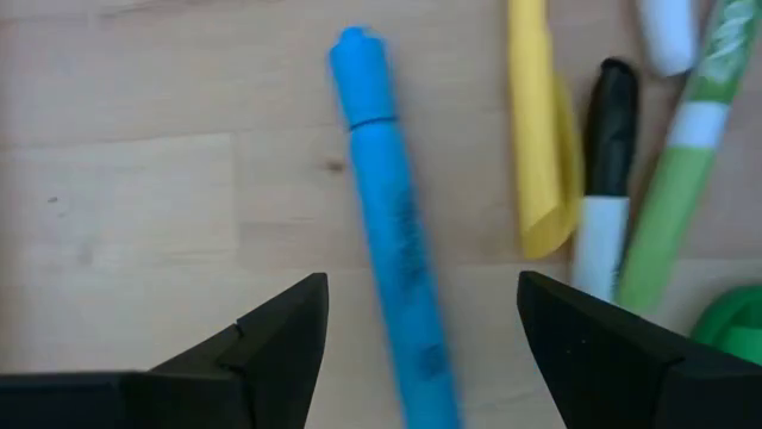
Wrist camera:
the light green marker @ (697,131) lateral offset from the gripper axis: Right: 73 mm.
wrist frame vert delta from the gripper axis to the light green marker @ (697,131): Up: 42 mm.
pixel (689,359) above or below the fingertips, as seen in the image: Below.
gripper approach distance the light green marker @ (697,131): 7 mm.
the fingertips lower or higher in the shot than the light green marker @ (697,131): Lower.
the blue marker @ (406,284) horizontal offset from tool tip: Left: 4 mm.
